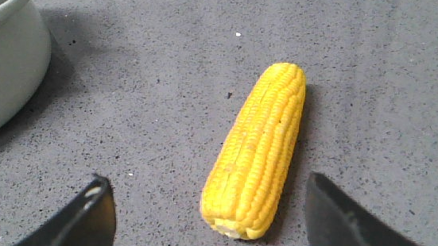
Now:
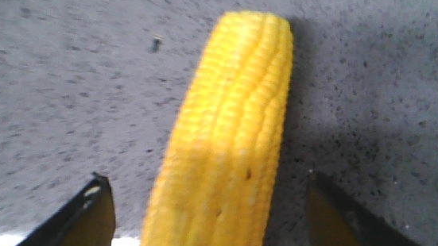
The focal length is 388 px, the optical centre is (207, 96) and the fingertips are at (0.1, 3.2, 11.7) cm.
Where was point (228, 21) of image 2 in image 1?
[270, 66]
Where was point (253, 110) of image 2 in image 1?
[283, 95]
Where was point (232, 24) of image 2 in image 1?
[272, 66]
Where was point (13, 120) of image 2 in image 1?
[144, 127]
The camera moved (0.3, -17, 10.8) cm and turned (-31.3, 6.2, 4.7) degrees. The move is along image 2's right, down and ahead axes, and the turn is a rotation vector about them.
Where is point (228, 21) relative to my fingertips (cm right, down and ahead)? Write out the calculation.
Same point in image 1: (270, 66)
Lens distortion: small
Without the rotation = (270, 66) rotated by (31.3, -6.2, -4.7) degrees = (222, -186)
Disparity in y = -186 − 21 = -207 px
Pixels from centre = -186 − 96 = -282 px
Depth = (focal length × move down − pixels from centre × move ahead) ÷ disparity = (388 × (-17) − (-282) × 10.8) ÷ (-207) = (-6596 − (-3045.6)) ÷ (-207) = -3550.4 ÷ (-207) = 17.2 cm
Right of the camera = (x − centre x) × depth ÷ focal length = (228 − 207) × 17.2 ÷ 388 = 0.9 cm
Down from the camera = (y − centre y) × depth ÷ focal length = (21 − 96) × 17.2 ÷ 388 = -3.3 cm
From the fingertips = (right, down, depth) − fingertips = (0.9, -3.3, 17.2) − (0.1, 3.2, 11.7) = (0.8, -6.5, 5.5) cm
If I closed now, would that point be between the fingertips? no
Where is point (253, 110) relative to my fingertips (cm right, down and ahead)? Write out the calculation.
Same point in image 1: (283, 95)
Lens distortion: small
Without the rotation = (283, 95) rotated by (31.3, -6.2, -4.7) degrees = (238, -145)
Disparity in y = -145 − 110 = -255 px
Pixels from centre = -145 − 96 = -241 px
Depth = (focal length × move down − pixels from centre × move ahead) ÷ disparity = (388 × (-17) − (-241) × 10.8) ÷ (-255) = (-6596 − (-2602.8)) ÷ (-255) = -3993.2 ÷ (-255) = 15.7 cm
Right of the camera = (x − centre x) × depth ÷ focal length = (253 − 207) × 15.7 ÷ 388 = 1.9 cm
Down from the camera = (y − centre y) × depth ÷ focal length = (110 − 96) × 15.7 ÷ 388 = 0.6 cm
From the fingertips = (right, down, depth) − fingertips = (1.9, 0.6, 15.7) − (0.1, 3.2, 11.7) = (1.8, -2.6, 4.0) cm
If I closed now, would that point be between the fingertips? no
